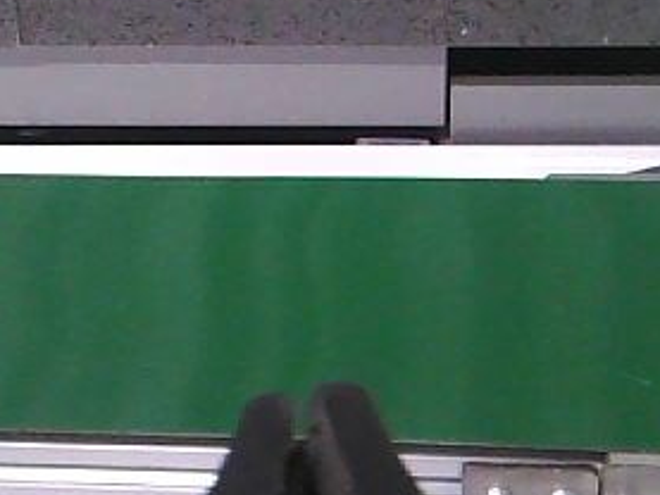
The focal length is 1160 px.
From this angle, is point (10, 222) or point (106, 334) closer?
point (106, 334)

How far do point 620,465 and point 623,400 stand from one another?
2.5cm

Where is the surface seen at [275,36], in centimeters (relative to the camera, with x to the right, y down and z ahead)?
(-2.8, -10.8, 59.2)

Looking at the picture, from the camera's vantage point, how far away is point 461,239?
0.392 meters

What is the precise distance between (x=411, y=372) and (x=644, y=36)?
0.317 m

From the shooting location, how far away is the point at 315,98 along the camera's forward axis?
625 mm

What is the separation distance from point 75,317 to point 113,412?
52 millimetres

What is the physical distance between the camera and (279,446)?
0.101 meters

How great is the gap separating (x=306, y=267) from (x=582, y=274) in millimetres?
88

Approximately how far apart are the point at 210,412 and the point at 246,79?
332 millimetres

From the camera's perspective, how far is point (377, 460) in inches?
3.89

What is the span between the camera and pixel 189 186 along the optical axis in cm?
43.5

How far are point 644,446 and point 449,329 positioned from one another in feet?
0.231

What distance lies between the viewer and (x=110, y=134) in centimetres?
64.1

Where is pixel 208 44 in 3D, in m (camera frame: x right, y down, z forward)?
(-0.063, -0.105, 0.595)

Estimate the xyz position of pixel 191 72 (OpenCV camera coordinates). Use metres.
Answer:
(-0.074, -0.094, 0.620)

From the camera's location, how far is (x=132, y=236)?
0.404m

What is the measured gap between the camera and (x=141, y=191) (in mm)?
433

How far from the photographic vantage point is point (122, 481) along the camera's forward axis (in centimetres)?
31.5
